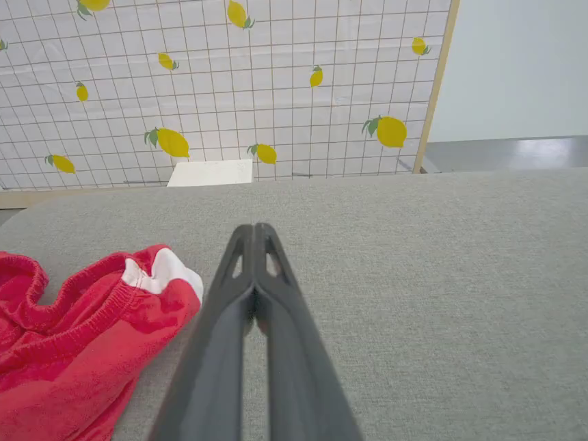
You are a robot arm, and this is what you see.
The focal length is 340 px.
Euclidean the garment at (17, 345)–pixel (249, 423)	156 mm
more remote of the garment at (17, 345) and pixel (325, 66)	Pixel (325, 66)
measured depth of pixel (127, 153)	864 mm
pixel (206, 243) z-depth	318 mm
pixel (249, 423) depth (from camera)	196 mm
